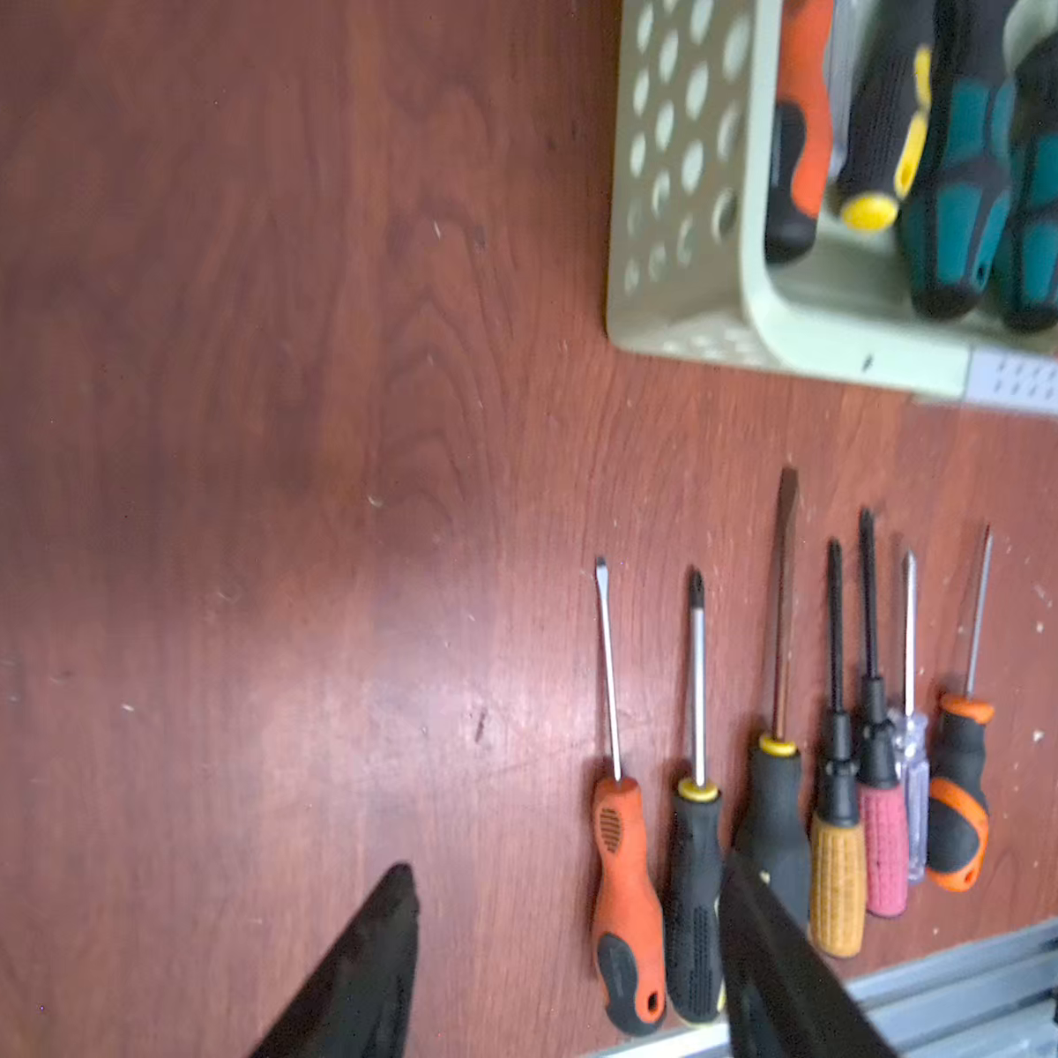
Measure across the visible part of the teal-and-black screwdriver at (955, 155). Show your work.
Real size ~ 2.7 cm
Endpoints: (925, 150), (1008, 165)
Size in pixels = sqrt((1008 - 925)**2 + (165 - 150)**2) = 84 px
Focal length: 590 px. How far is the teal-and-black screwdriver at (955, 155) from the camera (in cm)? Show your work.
Depth = focal length * real size / size in pixels = 590 * 2.7 / 84 = 19.0 cm
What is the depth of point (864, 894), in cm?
24.5
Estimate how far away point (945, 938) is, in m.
0.30
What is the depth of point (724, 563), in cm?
22.3
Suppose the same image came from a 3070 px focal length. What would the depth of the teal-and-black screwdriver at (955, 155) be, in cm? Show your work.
Depth = focal length * real size / size in pixels = 3070 * 2.7 / 84 = 98.7 cm
